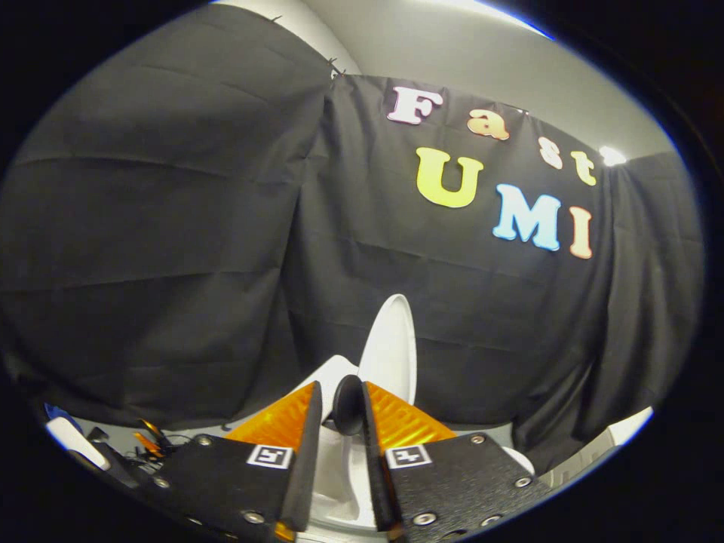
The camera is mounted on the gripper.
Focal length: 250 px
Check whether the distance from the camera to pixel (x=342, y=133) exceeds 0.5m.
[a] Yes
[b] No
a
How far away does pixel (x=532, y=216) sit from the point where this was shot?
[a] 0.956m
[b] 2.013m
a
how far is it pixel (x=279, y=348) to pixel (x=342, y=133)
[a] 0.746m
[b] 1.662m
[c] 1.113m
c
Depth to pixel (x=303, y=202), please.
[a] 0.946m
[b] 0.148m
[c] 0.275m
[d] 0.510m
a
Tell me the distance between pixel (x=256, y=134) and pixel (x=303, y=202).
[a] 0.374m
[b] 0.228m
a
